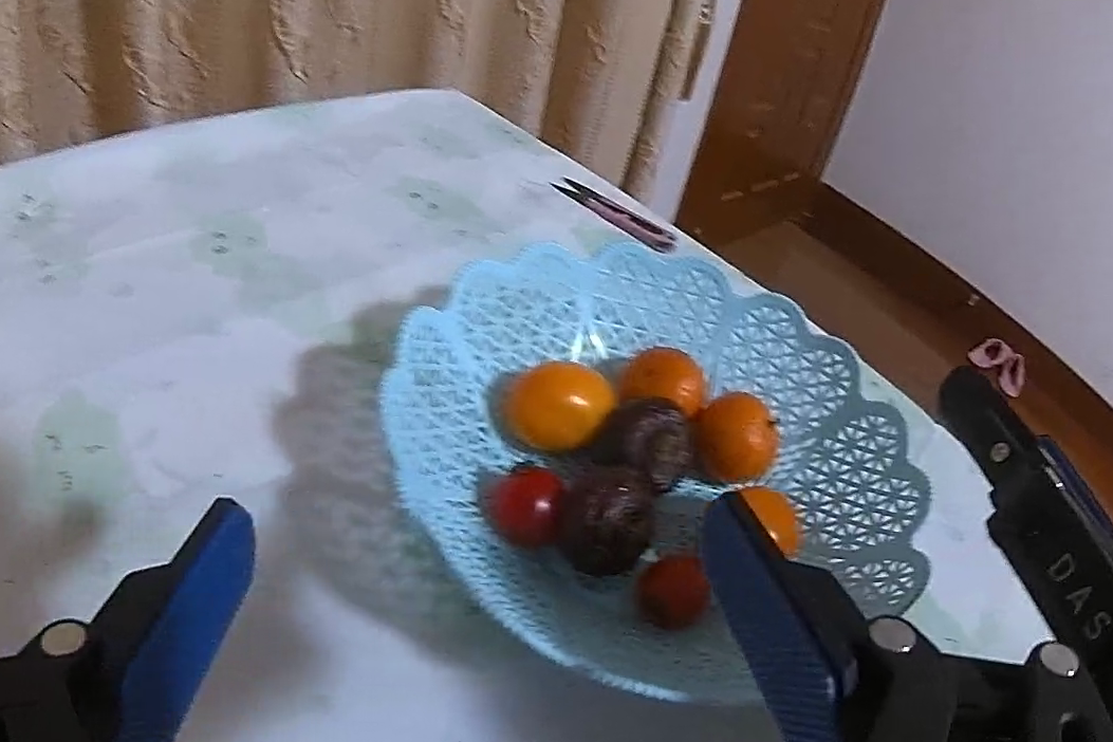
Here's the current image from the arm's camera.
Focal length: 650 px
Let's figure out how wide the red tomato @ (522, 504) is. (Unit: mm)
26

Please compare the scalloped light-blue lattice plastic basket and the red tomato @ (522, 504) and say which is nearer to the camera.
red tomato

